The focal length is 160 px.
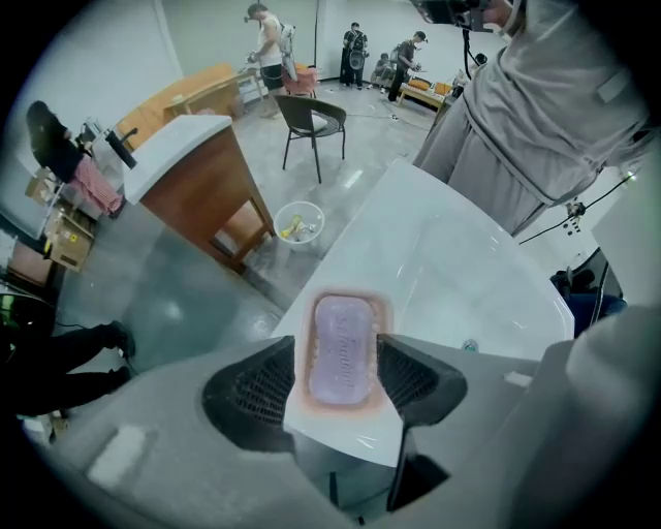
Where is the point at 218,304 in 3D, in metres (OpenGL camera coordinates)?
(-0.554, -0.212, -0.629)

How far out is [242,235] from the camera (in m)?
0.892

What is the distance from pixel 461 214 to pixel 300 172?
143.1 cm

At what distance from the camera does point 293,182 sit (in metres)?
1.270

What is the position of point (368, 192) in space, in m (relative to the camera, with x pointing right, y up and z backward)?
(0.291, 0.582, -1.269)

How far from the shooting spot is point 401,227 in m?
0.200

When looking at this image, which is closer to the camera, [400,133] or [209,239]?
[209,239]

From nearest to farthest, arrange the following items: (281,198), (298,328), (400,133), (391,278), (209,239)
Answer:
(298,328)
(391,278)
(209,239)
(281,198)
(400,133)

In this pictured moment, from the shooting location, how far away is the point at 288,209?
34.59 inches

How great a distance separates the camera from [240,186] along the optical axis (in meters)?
0.588

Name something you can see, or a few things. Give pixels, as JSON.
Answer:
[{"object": "soap dish", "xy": [386, 307]}]

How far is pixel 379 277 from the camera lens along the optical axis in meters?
0.174

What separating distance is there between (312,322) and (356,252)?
0.093m

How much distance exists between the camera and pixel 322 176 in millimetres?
1311

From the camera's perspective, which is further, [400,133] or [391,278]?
[400,133]

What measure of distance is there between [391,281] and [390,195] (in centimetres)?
13.1

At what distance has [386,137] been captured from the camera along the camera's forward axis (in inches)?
65.49

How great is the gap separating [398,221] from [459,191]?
24.8 cm
